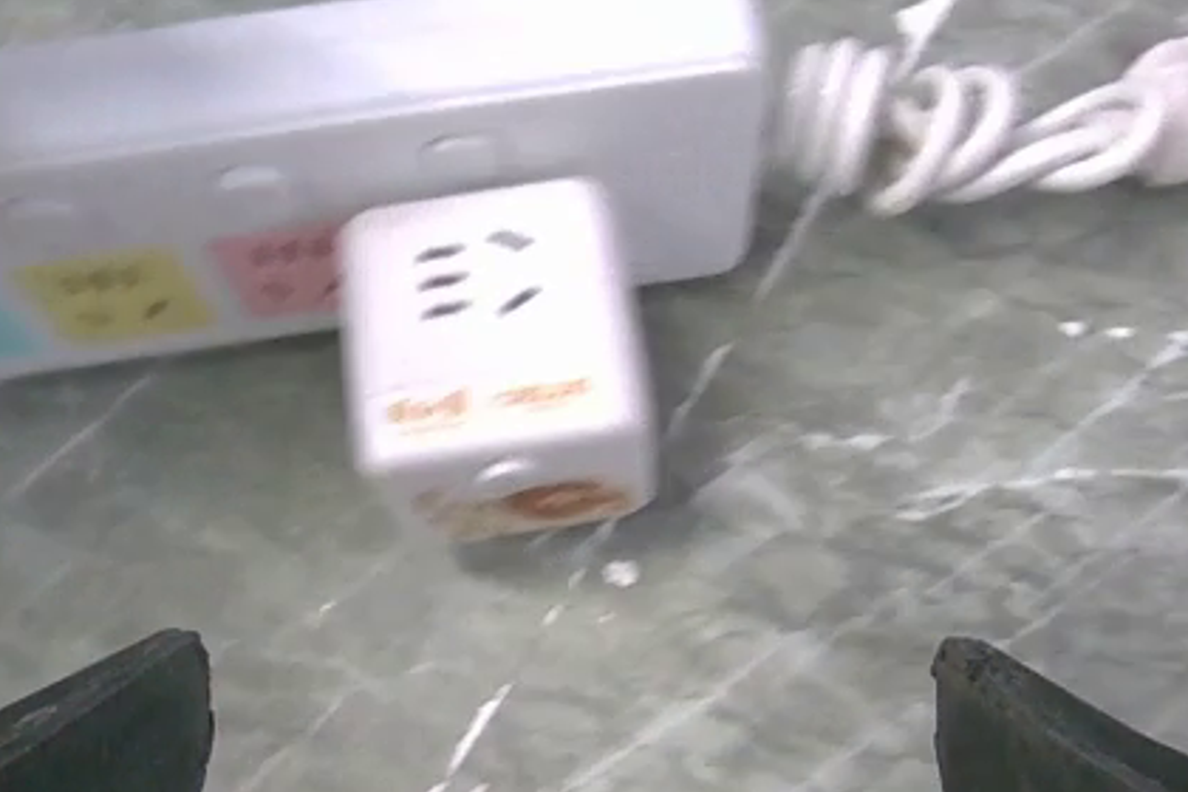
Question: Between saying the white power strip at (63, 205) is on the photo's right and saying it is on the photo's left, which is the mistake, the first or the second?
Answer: the first

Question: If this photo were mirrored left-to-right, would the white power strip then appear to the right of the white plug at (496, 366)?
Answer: yes

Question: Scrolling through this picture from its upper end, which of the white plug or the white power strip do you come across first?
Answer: the white power strip

